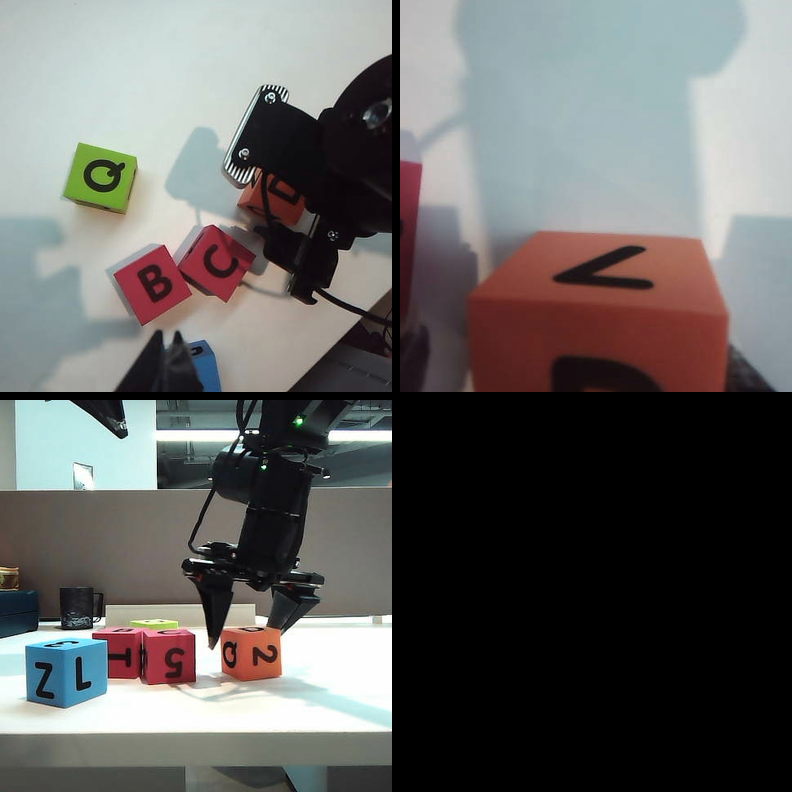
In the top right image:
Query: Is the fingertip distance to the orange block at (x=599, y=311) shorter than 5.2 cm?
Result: Yes
